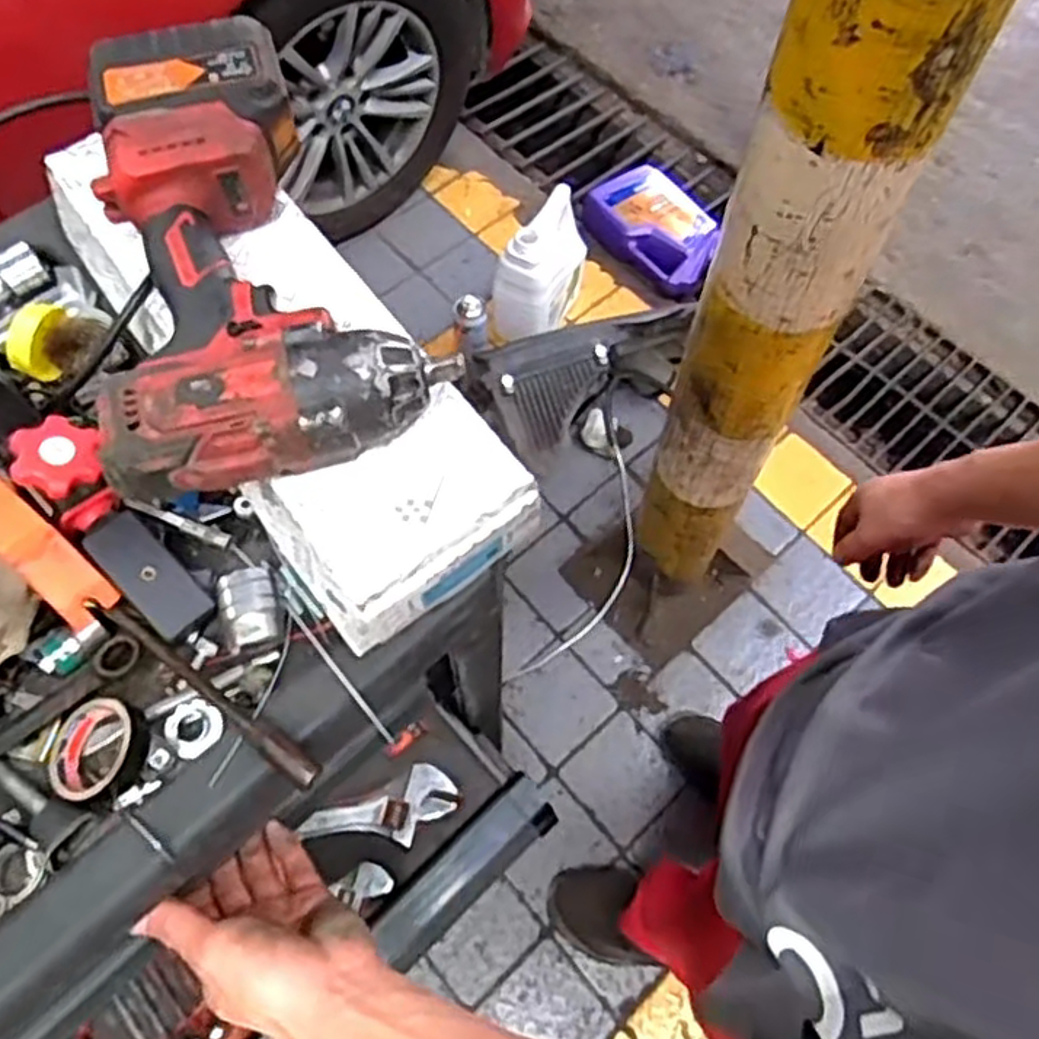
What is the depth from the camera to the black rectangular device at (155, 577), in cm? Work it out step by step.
Opposite edges: (104, 522), (198, 631)
True span across the line of sight ≈ 8.7 cm
Span in the image = √((198 − 104)² + (631 − 522)²) = 144 px
Focal length ≈ 900 px
Depth = focal length × true span ÷ span in the image = 900 × 8.7 ÷ 144 = 54.4 cm
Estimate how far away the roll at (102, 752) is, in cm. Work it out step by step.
Opposite edges: (94, 698), (94, 804)
True span across the line of sight ≈ 6.1 cm
Span in the image = 804 − 698 = 106 px
Depth = focal length × true span ÷ span in the image = 900 × 6.1 ÷ 106 = 51.8 cm
